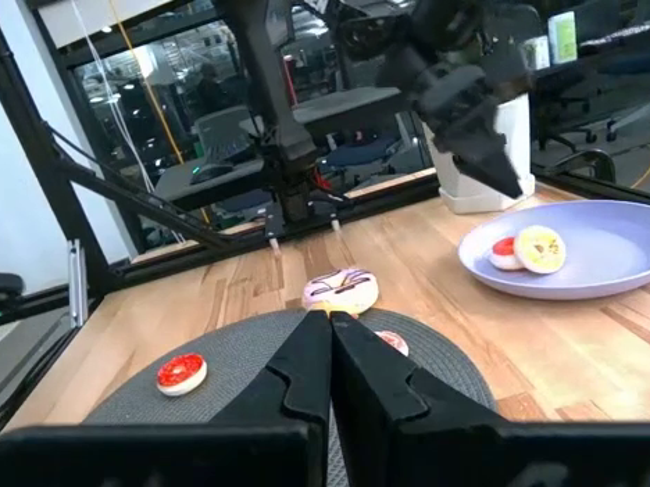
Someone wants to drag the donut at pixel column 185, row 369 to the lavender plate at pixel column 625, row 237. Do they drag it right or left in the picture? right
Would you say the donut is wider than 8 cm? Write 1 for yes and 0 for no. 0
Which direction in the image, down or up, should the donut be moved toward the lavender plate at pixel column 625, row 237? up
